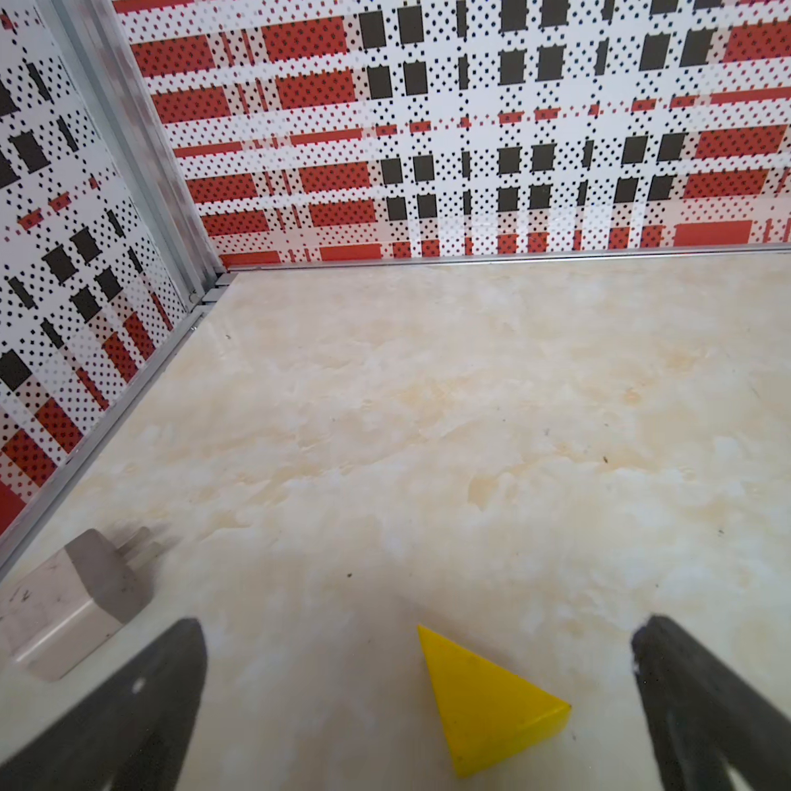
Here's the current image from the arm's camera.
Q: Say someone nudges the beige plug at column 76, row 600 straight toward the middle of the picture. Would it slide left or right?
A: Right.
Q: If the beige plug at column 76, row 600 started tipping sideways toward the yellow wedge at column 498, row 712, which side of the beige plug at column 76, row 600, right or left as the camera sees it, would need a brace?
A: Right.
